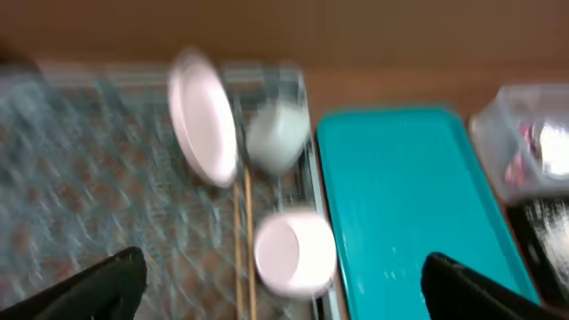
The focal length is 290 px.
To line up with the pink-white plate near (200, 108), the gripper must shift left.
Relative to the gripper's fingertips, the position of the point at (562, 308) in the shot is lower.
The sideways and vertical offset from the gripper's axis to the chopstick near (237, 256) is 7.2 cm to the left and 25.2 cm down.
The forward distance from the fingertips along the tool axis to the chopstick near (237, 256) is 25.9 cm.
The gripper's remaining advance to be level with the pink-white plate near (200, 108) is 37.0 cm.
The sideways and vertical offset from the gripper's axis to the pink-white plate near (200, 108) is 13.2 cm to the left and 5.2 cm down.
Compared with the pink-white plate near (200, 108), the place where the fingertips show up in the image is lower.
